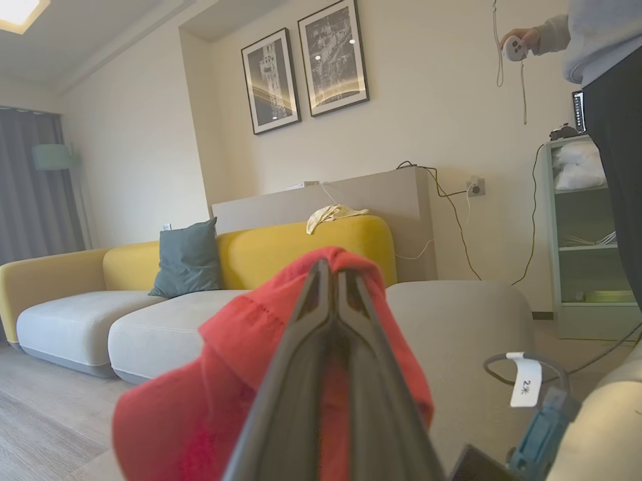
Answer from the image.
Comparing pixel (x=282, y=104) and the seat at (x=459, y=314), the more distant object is pixel (x=282, y=104).
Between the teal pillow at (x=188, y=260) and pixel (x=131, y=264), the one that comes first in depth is the teal pillow at (x=188, y=260).
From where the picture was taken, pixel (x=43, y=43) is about 2.3 m away.
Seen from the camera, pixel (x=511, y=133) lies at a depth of 1.5 m.
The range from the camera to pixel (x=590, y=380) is 1.1 m.
